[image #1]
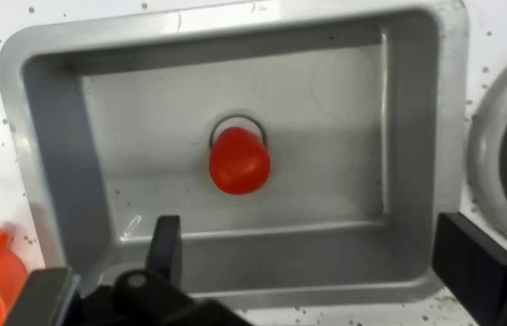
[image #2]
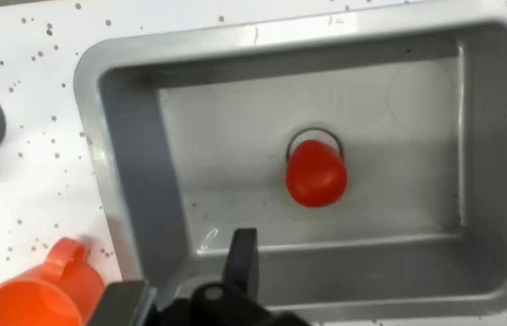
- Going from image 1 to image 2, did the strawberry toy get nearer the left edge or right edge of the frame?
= right edge
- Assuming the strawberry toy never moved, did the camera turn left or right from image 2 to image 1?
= right
